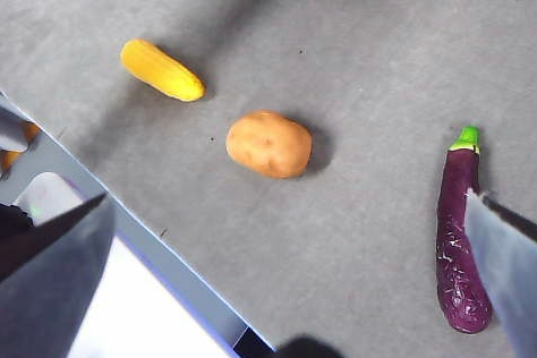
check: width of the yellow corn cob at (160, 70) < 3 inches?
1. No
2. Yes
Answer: 2
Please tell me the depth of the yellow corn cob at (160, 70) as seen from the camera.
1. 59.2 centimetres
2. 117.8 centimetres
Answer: 1
